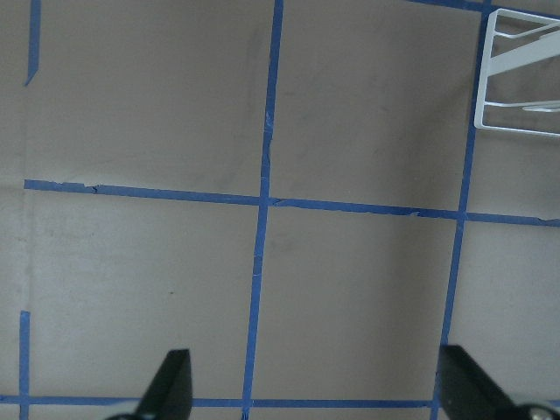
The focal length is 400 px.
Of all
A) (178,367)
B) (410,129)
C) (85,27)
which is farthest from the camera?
(410,129)

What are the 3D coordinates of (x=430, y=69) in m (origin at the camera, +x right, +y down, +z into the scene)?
(0.165, -0.157, 0.461)

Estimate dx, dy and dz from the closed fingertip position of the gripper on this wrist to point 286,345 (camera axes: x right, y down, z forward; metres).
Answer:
(-0.009, 0.102, 0.317)

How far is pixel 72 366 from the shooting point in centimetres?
44.8

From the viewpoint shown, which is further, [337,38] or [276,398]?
[276,398]

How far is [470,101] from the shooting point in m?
0.47

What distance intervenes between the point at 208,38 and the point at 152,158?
140mm

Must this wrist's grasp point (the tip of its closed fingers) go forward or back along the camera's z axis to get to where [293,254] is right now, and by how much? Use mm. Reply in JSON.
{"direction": "forward", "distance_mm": 305}

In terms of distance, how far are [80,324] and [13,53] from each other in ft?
0.95

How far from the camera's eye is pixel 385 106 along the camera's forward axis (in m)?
0.46

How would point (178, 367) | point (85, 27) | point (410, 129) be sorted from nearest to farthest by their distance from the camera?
point (178, 367)
point (85, 27)
point (410, 129)

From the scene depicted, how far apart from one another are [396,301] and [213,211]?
0.24 m

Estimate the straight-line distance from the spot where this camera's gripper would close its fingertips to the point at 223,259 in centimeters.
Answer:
30.7

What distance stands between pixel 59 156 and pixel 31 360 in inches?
8.95

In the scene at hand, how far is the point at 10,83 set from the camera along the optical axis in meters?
0.41

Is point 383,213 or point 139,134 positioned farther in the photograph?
point 383,213

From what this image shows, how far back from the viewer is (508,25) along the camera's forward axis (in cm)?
46.5

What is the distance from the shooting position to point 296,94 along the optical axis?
445 millimetres

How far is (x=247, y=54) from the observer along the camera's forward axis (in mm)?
434

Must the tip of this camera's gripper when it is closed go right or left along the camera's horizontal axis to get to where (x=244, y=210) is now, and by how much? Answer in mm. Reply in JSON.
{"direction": "left", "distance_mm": 56}

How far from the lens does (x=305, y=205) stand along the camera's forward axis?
0.46m

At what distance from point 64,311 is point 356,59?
42.4cm

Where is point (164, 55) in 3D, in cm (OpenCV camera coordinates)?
(-12.7, -15.9, 42.3)

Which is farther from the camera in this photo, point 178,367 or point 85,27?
point 85,27

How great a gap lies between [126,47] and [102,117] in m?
0.08

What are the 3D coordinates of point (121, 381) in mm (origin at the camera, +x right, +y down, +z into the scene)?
(-185, 196, 456)

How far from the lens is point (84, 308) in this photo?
1.451ft
